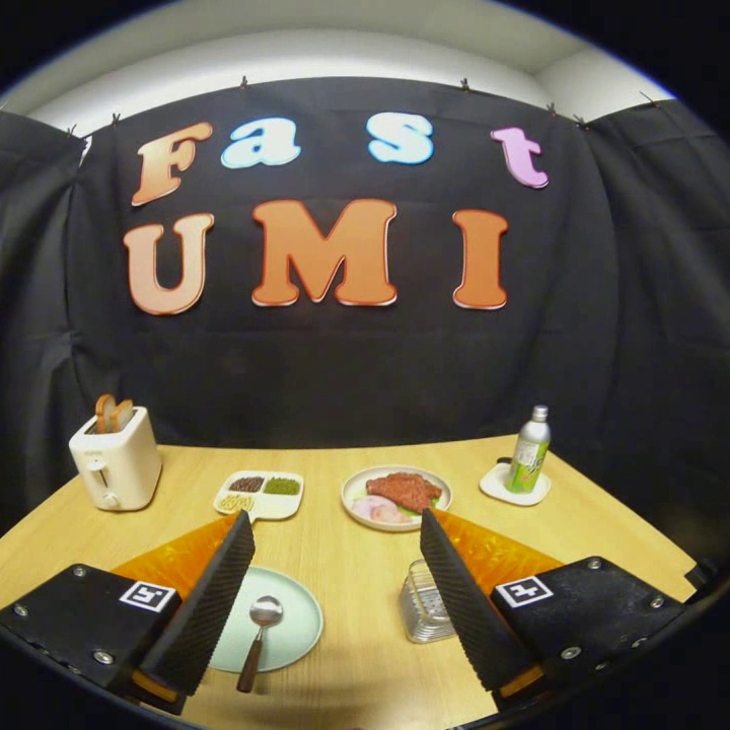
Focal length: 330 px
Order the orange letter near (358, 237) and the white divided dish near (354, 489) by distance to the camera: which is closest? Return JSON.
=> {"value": "white divided dish"}
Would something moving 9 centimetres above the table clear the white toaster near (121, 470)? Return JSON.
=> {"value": false}
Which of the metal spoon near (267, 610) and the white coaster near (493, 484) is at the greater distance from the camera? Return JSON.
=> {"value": "white coaster"}
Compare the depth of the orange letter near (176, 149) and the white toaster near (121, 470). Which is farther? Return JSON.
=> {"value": "orange letter"}
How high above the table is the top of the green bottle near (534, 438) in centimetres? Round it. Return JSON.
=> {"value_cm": 18}
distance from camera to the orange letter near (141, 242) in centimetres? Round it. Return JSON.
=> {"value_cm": 73}
